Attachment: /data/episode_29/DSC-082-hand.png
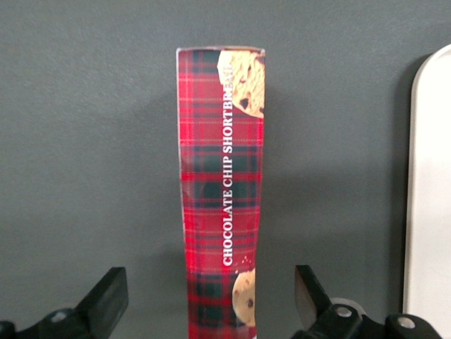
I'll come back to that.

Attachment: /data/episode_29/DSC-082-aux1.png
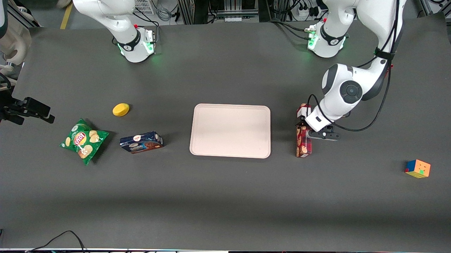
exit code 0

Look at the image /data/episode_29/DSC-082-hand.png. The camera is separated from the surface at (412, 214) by 0.23m.
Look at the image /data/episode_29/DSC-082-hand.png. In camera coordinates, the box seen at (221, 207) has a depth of 0.14m.
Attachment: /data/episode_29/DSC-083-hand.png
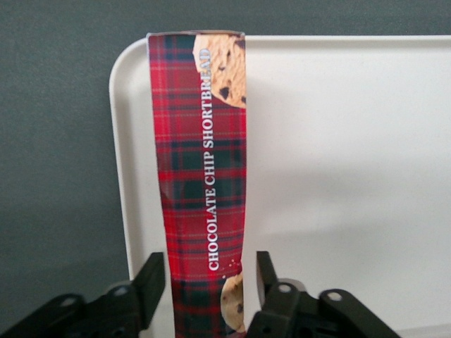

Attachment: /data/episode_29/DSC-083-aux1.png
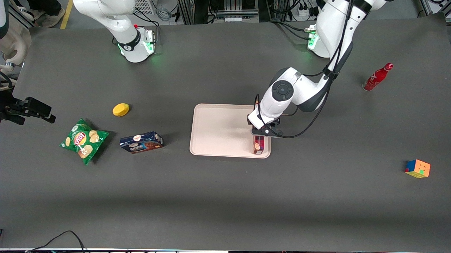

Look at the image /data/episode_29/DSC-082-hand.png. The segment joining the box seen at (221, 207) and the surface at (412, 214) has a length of 0.18m.
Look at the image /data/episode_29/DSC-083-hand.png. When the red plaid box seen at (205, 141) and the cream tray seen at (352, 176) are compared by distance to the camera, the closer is the red plaid box.
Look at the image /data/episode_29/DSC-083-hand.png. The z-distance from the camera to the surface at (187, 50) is 0.11m.
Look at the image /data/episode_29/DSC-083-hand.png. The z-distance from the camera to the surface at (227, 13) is 0.19m.
